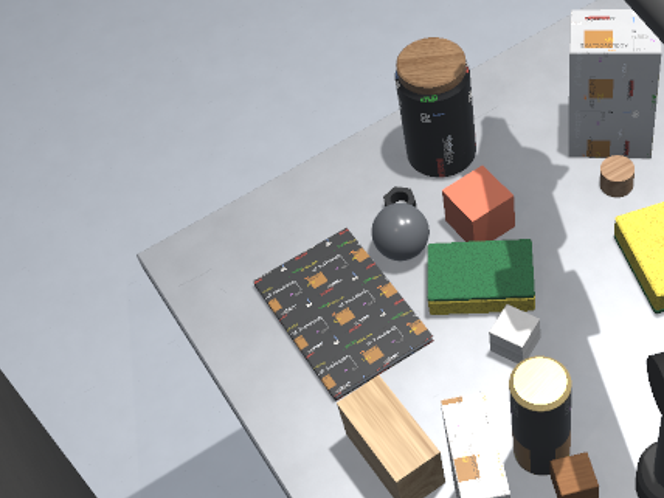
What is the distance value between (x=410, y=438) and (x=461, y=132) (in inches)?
14.26

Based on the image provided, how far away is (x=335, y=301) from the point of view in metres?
1.207

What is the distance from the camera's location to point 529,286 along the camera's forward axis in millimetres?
1155

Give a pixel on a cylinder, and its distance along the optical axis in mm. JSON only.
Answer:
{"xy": [616, 176], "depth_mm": 1223}

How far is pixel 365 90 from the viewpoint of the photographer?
7.852 ft

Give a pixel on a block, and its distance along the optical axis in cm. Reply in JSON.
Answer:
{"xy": [514, 334], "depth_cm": 112.0}

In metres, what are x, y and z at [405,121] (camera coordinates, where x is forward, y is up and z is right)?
(1.241, 0.137, 0.079)

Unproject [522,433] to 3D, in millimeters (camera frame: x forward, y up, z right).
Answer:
(1014, -162, 167)

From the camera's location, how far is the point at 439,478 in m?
1.067

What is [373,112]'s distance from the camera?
235.4 cm

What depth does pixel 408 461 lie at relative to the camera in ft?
3.376

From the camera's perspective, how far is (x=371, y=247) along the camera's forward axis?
125.3cm

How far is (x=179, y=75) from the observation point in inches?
98.56
